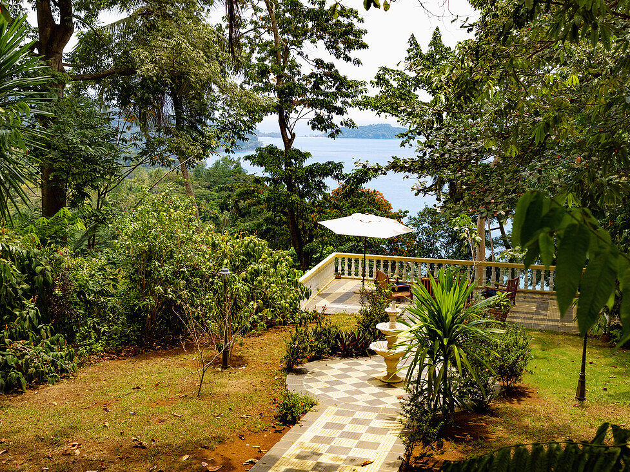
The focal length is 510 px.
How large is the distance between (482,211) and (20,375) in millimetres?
7503

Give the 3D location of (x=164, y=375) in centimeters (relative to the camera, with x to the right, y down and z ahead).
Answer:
(-240, 224, 807)

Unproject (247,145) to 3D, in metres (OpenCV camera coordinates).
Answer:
(-2.92, -3.93, 21.82)

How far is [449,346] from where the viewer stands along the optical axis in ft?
18.6

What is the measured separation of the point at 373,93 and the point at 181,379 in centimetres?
1297

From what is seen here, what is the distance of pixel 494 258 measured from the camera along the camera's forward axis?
629 inches

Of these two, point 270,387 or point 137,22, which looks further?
point 137,22

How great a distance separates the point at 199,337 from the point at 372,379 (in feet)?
10.2

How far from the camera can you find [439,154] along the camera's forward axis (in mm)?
10185

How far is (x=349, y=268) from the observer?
1614 cm

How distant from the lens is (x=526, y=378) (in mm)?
7920

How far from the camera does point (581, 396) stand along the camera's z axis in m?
6.84

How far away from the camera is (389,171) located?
13.2 metres

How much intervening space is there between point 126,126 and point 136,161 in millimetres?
1339

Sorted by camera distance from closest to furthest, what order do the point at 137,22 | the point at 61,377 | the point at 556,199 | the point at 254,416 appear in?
the point at 556,199
the point at 254,416
the point at 61,377
the point at 137,22

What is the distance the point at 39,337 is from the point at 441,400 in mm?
6309

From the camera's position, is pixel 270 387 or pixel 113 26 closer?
pixel 270 387

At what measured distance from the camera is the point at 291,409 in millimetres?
6374

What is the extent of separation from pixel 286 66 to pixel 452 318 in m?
14.3

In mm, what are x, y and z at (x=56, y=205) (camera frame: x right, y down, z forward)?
(-7428, -889, 14502)

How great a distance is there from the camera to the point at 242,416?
651 cm

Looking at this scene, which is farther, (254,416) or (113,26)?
(113,26)

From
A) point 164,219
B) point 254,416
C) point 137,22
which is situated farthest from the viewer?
point 137,22
